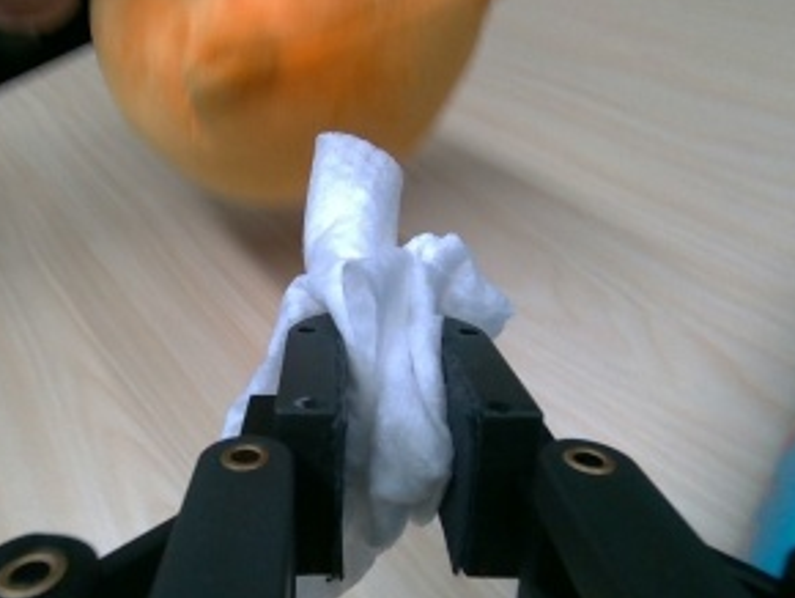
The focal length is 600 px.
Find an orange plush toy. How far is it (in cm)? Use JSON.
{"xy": [245, 69], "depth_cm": 16.7}
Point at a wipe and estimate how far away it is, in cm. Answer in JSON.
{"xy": [390, 286], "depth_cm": 9.6}
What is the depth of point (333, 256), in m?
0.099
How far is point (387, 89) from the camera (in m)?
0.183
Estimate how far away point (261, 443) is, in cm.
6.9
